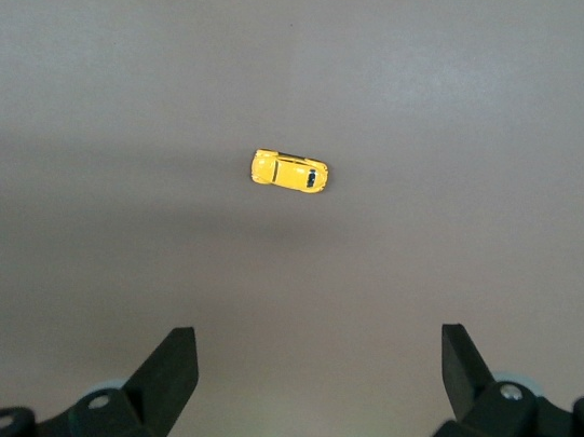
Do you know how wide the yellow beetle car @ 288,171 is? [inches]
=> I'd estimate 1.7 inches.
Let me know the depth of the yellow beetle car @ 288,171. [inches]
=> The camera is 21.9 inches from the yellow beetle car @ 288,171.
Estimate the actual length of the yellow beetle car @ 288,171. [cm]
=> Roughly 10.5 centimetres.
